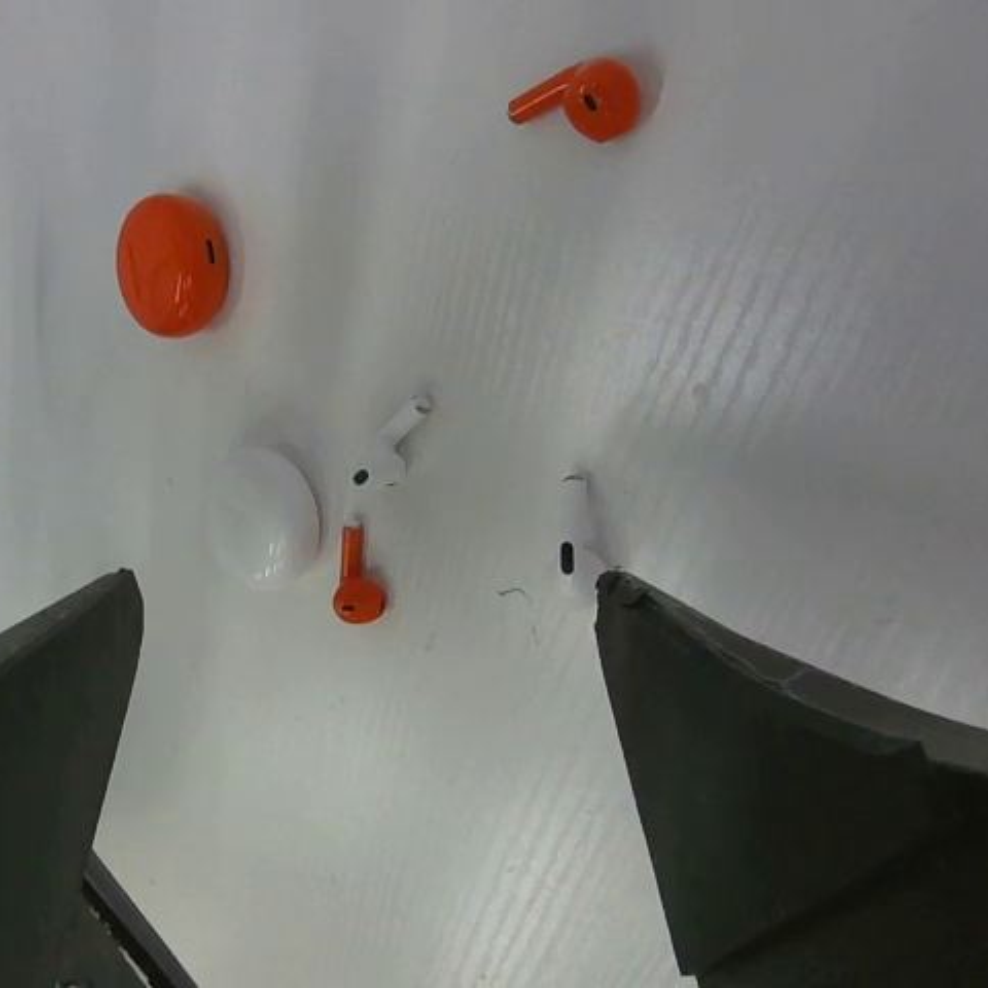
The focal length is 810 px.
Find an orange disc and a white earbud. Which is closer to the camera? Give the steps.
Orange disc: at (173, 262), depth ≈ 26.7 cm
White earbud: at (383, 468), depth ≈ 23.0 cm
Depths: 23.0 < 26.7
Answer: white earbud
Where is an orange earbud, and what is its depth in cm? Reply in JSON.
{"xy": [597, 93], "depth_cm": 16.6}
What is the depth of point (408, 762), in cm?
26.5
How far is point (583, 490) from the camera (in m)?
0.20
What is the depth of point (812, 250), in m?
0.15
